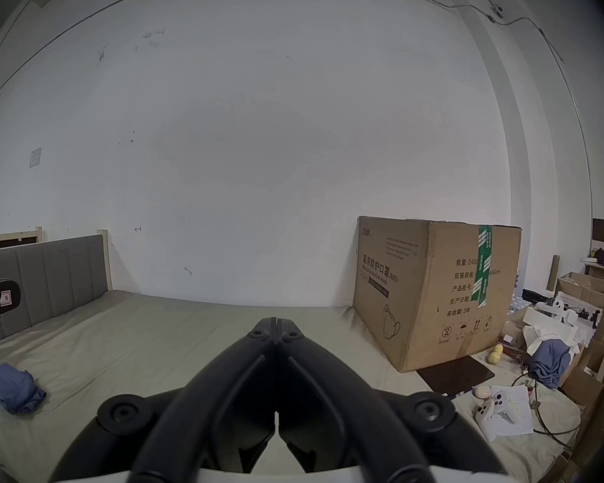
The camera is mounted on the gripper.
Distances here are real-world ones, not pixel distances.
point-to-point distance point (148,65)–point (127,290) - 1515 mm
sensor-to-point (98,236) distance - 924 mm
point (235,114) distance from point (152,122) - 528 mm
